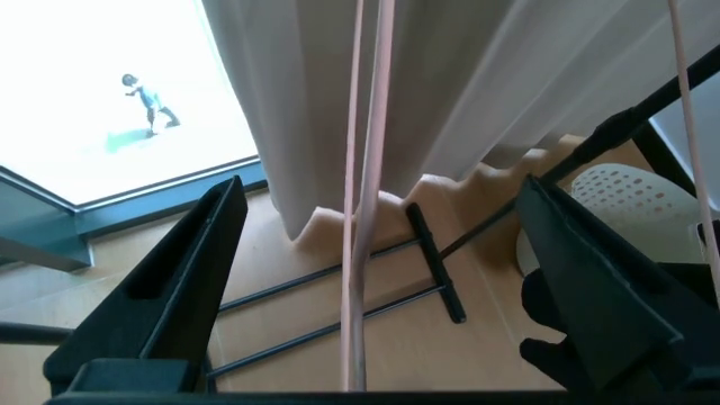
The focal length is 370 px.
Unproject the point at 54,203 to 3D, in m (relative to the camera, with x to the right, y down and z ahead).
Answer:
(-0.812, 0.003, 0.979)

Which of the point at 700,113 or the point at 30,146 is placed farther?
the point at 700,113

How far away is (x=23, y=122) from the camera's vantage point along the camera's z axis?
2.403 feet

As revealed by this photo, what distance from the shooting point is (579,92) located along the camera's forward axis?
92.6 centimetres

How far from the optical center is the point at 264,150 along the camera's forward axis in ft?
2.122

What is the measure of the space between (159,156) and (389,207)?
714 millimetres

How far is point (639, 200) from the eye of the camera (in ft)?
3.622

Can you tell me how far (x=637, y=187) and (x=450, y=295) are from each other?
0.641m

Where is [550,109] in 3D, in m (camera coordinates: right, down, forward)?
(0.529, -0.253, 0.997)

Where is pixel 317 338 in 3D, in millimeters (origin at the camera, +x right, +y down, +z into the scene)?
(-114, 400, 1080)

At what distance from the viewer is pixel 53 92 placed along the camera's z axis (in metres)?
0.691

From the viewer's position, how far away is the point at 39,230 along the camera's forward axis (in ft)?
2.943

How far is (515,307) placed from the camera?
1.183 metres

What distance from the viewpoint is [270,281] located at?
3.662ft

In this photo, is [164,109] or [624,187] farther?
[624,187]

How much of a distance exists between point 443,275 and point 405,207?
0.847ft

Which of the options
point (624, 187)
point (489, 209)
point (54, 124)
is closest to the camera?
point (54, 124)

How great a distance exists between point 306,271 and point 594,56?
3.063 feet

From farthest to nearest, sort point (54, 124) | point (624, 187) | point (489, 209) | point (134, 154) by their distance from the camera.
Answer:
point (489, 209) → point (624, 187) → point (134, 154) → point (54, 124)

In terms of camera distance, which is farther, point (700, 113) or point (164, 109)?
point (700, 113)

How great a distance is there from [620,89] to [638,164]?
1.774ft

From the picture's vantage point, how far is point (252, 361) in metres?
1.027

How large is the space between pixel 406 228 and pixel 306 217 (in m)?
0.350
